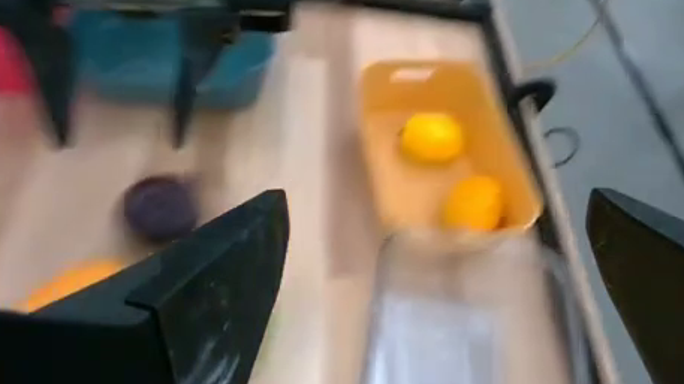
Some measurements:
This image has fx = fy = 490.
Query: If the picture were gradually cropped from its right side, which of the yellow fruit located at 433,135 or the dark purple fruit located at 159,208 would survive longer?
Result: the dark purple fruit
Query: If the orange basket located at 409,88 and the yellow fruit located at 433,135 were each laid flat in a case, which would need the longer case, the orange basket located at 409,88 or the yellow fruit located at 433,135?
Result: the orange basket
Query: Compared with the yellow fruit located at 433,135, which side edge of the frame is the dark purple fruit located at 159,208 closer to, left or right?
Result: left
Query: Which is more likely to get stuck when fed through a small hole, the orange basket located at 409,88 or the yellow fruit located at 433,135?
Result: the orange basket
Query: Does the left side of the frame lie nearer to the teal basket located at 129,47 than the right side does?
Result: yes
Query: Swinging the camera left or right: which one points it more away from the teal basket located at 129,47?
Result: right
